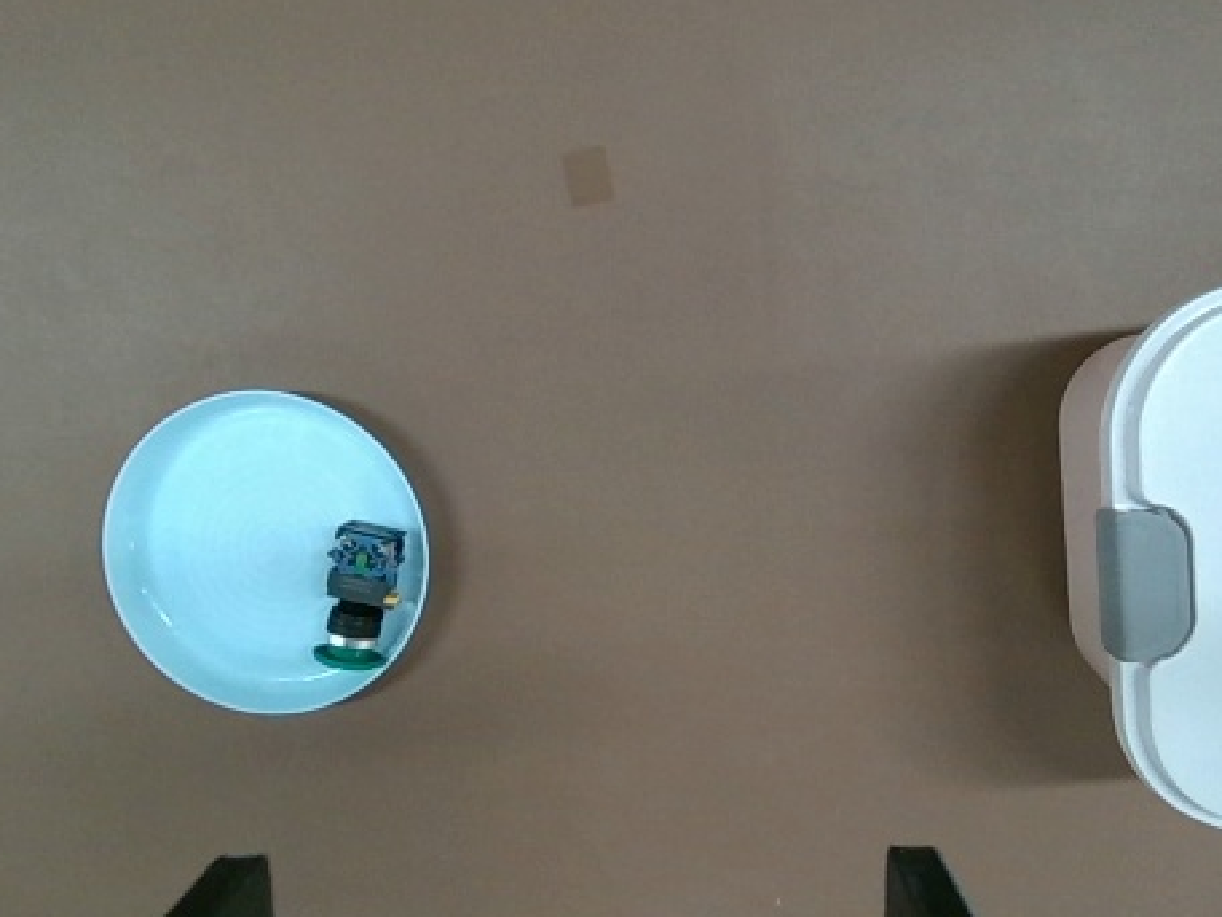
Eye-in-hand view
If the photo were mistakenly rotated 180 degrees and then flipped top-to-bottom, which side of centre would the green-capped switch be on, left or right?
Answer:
Right.
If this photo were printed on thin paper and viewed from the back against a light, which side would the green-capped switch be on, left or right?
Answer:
Right.
